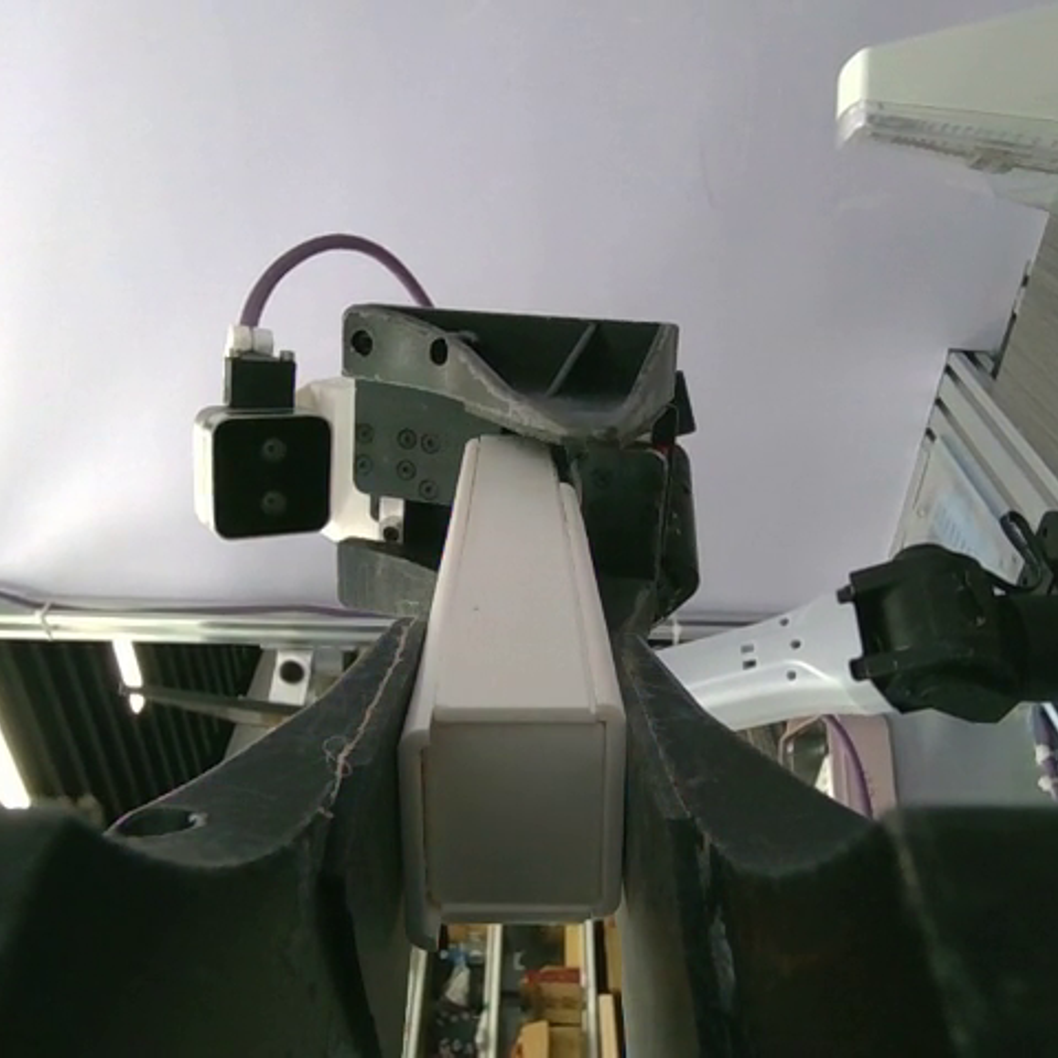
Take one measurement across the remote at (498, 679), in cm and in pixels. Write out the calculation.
True span ≈ 2.3 cm
Edge pixels: (419, 676), (615, 685)
Span in pixels = √((615 - 419)² + (685 - 676)²) = 196 px
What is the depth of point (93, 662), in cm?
368.7
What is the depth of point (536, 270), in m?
0.738
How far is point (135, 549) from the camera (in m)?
0.899
